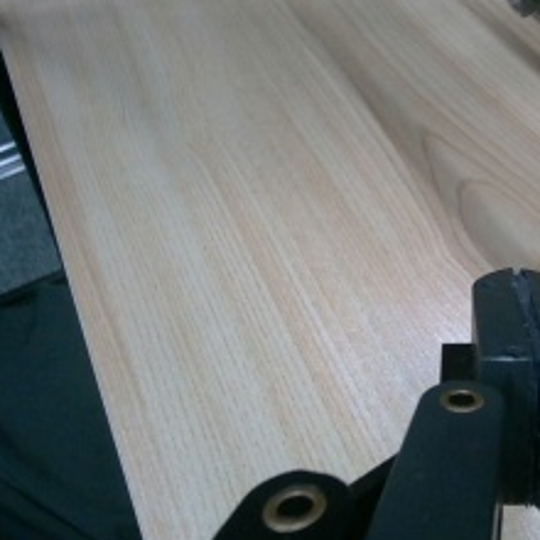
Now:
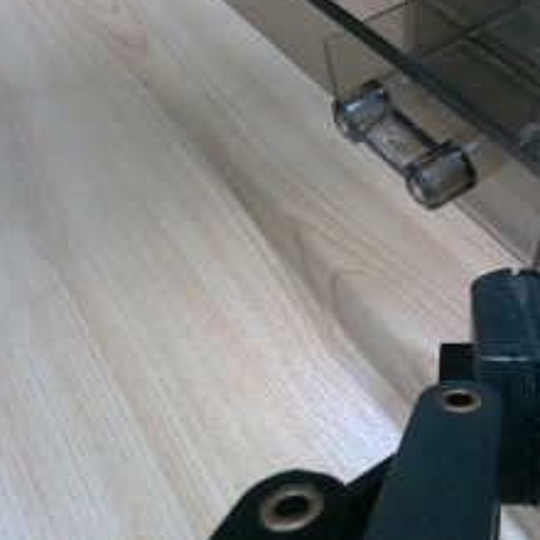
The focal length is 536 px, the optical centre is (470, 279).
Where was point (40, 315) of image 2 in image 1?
[189, 200]
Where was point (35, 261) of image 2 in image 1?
[184, 152]
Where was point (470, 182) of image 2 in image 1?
out of view
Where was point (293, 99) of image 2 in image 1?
[421, 13]
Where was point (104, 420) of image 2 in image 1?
[245, 298]
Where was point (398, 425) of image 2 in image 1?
hidden
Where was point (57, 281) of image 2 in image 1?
[203, 170]
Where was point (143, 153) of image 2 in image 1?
[279, 58]
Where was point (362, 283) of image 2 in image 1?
[487, 193]
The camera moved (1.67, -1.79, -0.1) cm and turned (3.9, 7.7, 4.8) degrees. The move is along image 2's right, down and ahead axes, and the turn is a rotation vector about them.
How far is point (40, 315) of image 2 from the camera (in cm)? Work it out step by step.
Match in image 1: (189, 200)
Lens distortion: small
Without the rotation = (189, 200) rotated by (-3.9, -7.7, -4.8) degrees = (87, 261)
Disparity in y = 261 - 315 = -54 px
Pixels from centre = 261 - 279 = -18 px
Depth = (focal length * move down - pixels from centre * move ahead) / disparity = (536 * (-1.79) - (-18) * (-0.1)) / (-54) = (-959.44 - 1.8) / (-54) = -961.24 / (-54) = 17.8 cm
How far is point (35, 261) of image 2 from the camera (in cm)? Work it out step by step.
Match in image 1: (184, 152)
Lens distortion: small
Without the rotation = (184, 152) rotated by (-3.9, -7.7, -4.8) degrees = (79, 210)
Disparity in y = 210 - 261 = -51 px
Pixels from centre = 210 - 279 = -69 px
Depth = (focal length * move down - pixels from centre * move ahead) / disparity = (536 * (-1.79) - (-69) * (-0.1)) / (-51) = (-959.44 - 6.9) / (-51) = -966.34 / (-51) = 18.9 cm
